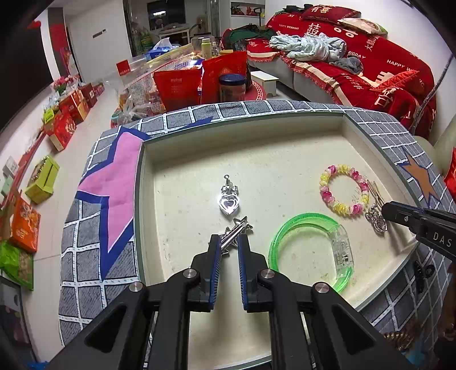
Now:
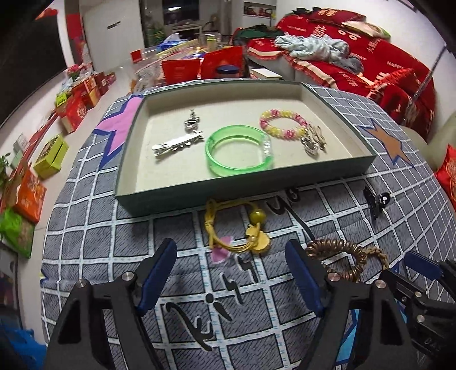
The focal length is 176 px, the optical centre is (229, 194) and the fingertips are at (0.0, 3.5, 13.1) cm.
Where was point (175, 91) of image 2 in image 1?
[186, 133]
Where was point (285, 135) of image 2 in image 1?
[352, 212]
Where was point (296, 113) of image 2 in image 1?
[353, 169]
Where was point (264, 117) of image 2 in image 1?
[325, 184]
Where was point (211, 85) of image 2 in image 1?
[237, 123]
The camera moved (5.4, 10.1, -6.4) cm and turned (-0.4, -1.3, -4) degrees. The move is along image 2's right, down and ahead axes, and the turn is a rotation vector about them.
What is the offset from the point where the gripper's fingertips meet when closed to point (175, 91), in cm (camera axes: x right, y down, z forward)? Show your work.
In image 1: (186, 133)
Lens distortion: too large to triangulate
Estimated depth ≈ 24.3 cm
Right of the camera ≈ -9.0 cm
Down from the camera ≈ -17.1 cm
Offset = (right, down, depth) - fingertips = (-9.0, -17.1, 24.3) - (0.0, 3.5, 13.1) = (-9.0, -20.6, 11.2) cm
Would the fingertips close on that exact spot? no
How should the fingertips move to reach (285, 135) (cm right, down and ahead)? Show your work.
In image 1: (352, 212)
Lens distortion: too large to triangulate
Estimated depth ≈ 20.8 cm
Right of the camera ≈ 7.2 cm
Down from the camera ≈ -7.7 cm
Offset = (right, down, depth) - fingertips = (7.2, -7.7, 20.8) - (0.0, 3.5, 13.1) = (7.2, -11.2, 7.7) cm
Would the fingertips close on that exact spot? no
